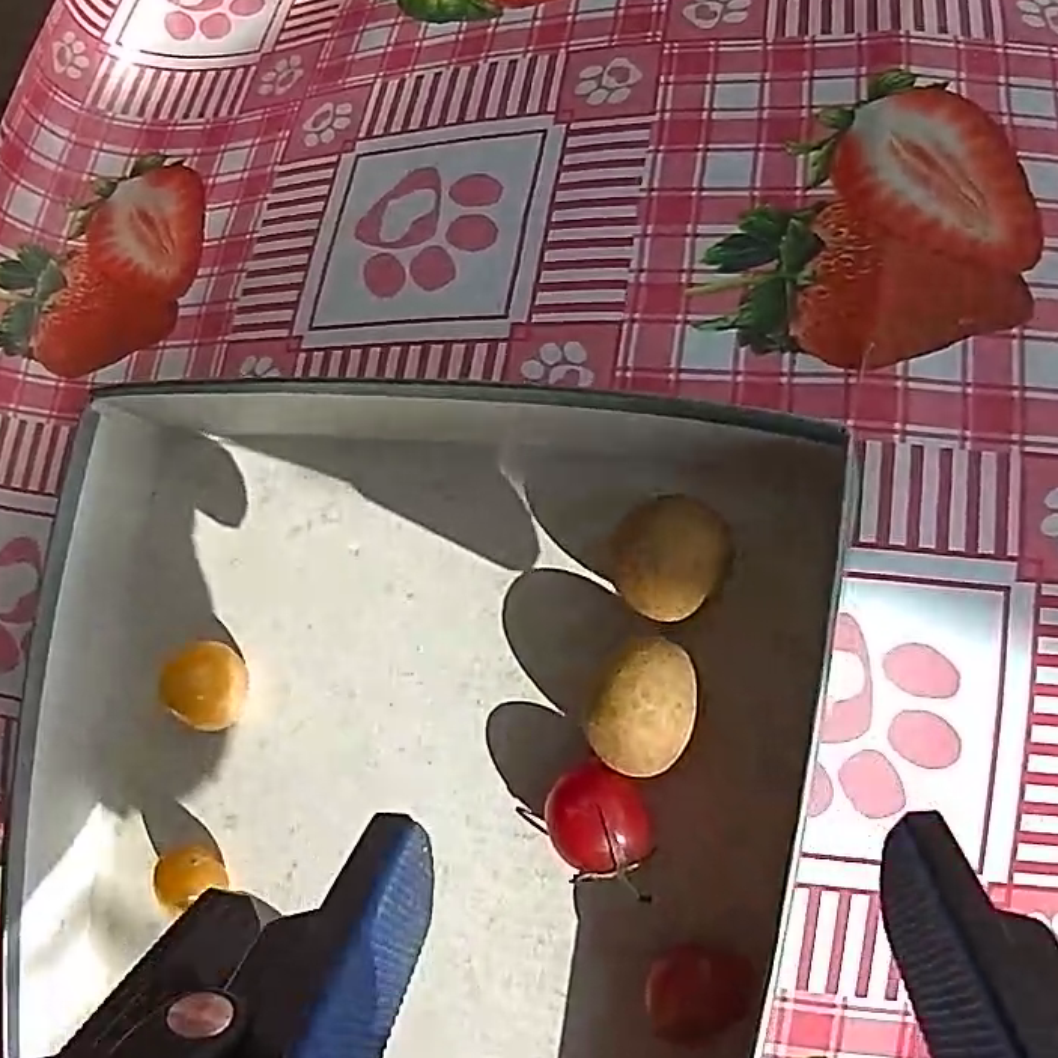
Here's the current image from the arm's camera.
Query: Planning a pinch grasp: is the tan fruit @ x=646, y=702 narrower than the 4 centimetres finger gap? True or false?
Result: True.
